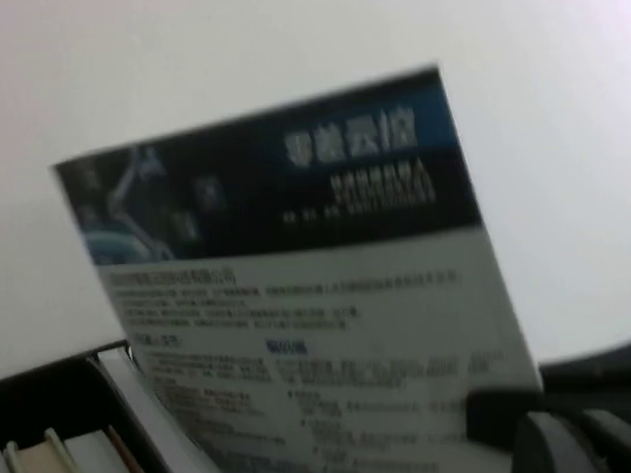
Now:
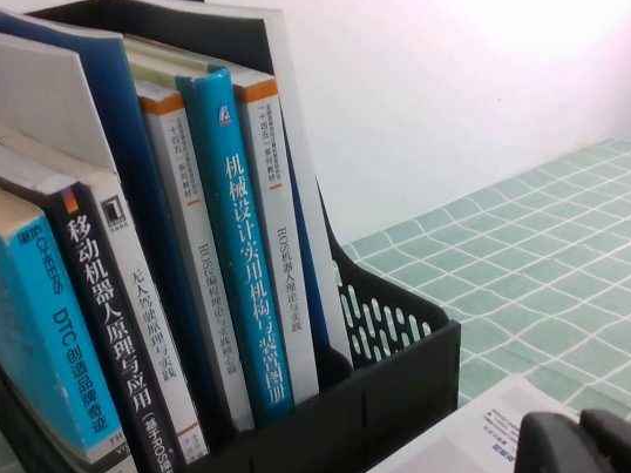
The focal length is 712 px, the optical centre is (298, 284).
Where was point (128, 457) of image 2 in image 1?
out of view
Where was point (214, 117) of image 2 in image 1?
out of view
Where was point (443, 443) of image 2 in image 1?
out of view
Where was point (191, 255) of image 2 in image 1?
out of view
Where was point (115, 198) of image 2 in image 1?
out of view
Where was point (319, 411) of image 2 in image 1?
out of view
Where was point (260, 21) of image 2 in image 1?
out of view
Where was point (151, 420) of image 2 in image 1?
out of view
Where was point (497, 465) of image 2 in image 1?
out of view
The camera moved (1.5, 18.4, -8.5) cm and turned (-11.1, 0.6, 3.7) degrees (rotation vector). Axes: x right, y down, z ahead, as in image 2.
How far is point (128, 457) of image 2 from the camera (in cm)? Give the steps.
In image 1: out of view, so can't triangulate
Depth ≈ 34.0 cm
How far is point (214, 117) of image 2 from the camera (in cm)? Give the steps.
In image 1: out of view, so can't triangulate
Depth ≈ 31.2 cm
